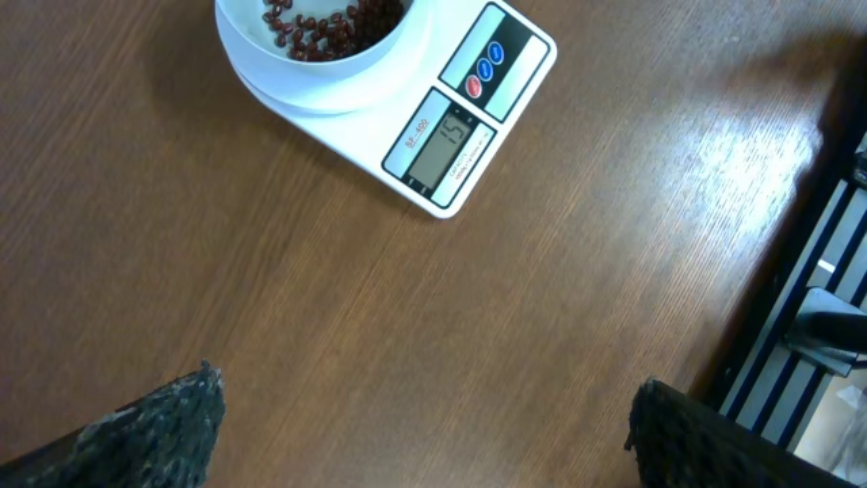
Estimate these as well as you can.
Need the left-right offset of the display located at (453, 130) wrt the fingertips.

Right by 13mm

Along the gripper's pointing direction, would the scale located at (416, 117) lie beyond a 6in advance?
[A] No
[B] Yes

[B] Yes

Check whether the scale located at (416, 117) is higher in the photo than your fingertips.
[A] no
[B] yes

[B] yes

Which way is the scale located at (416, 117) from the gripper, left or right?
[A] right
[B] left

[B] left

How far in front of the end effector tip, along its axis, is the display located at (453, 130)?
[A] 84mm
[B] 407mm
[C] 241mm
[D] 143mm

[C] 241mm

